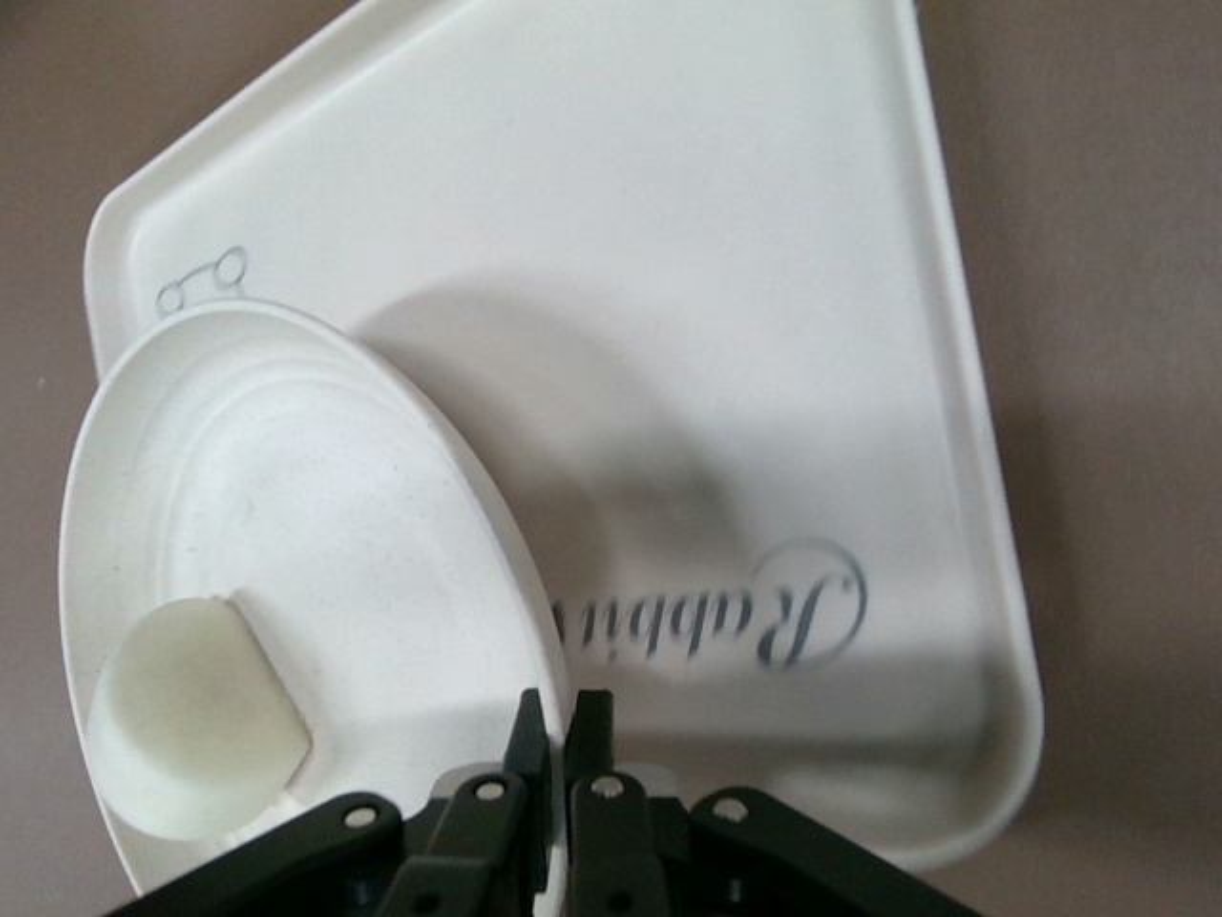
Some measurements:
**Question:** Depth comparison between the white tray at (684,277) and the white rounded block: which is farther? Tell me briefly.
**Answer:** The white rounded block is farther.

